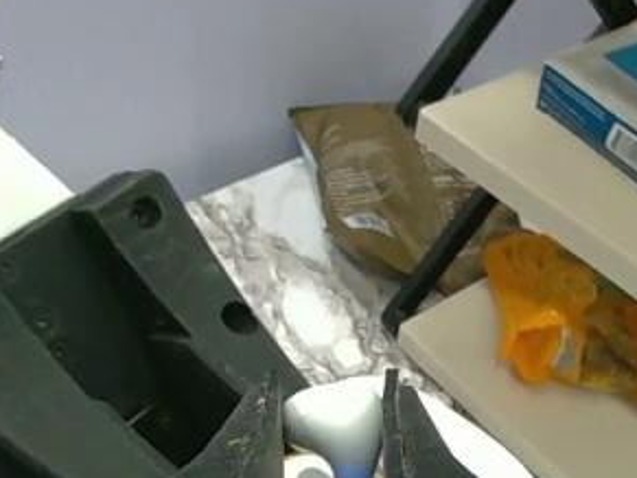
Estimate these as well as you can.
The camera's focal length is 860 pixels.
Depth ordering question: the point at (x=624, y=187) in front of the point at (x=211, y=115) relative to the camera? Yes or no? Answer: Yes
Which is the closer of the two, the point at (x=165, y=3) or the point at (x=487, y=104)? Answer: The point at (x=487, y=104)
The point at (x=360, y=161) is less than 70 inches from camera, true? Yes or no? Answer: Yes
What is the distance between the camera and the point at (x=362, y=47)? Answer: Approximately 36.9 inches
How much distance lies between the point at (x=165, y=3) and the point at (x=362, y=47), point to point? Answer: Approximately 9.6 inches
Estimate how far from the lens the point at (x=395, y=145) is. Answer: Approximately 33.5 inches
